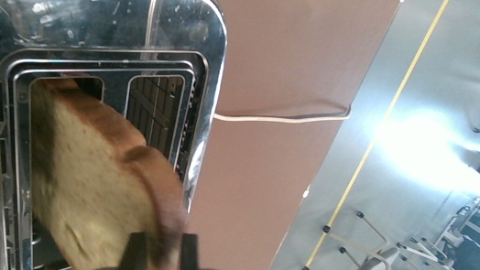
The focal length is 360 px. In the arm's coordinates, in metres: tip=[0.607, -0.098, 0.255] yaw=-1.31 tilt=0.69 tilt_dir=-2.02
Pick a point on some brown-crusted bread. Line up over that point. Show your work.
Brown-crusted bread: at (100, 184)
Going straight down, the gripper lands at: (39, 74)
Error right in the image ≈ -0.015 m, after correcting for the viewing angle (in raw pixels, the point is right of the landing spot)
Error up in the image ≈ 0.024 m, after correcting for the viewing angle (in raw pixels, the point is below the landing spot)
Image right, in the arm's axes = (cos(yaw), sin(yaw)) = (cos(-1.31), sin(-1.31)) = (0.258, -0.966)
Image up, in the arm's axes = (-sin(yaw), cos(yaw)) = (0.966, 0.258)
Move = error right · image right + error up · image up = -0.015 · (0.258, -0.966) + 0.024 · (0.966, 0.258) = (0.019, 0.021) m
Goal = tip + move = (0.607, -0.098) + (0.019, 0.021) = (0.626, -0.077) m
Distance to move = √(0.019² + 0.021²) = 0.028 m
Lined up before the move (within 0.02 m)? 0.028 ≥ 0.02, so no
